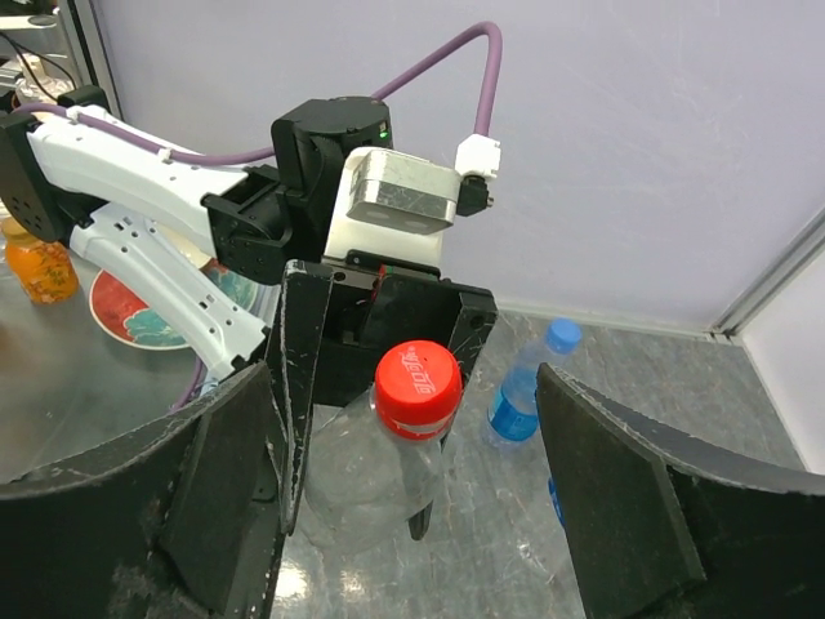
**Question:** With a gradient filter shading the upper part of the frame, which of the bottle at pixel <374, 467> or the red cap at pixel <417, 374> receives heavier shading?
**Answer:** The red cap

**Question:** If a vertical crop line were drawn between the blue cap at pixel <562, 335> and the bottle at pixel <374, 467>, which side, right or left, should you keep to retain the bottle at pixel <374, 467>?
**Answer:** Left

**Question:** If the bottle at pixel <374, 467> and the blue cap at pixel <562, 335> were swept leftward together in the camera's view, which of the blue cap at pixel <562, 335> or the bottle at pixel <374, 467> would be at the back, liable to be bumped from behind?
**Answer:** The blue cap

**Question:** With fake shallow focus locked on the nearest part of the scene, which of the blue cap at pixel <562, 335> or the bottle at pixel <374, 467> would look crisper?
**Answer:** The bottle

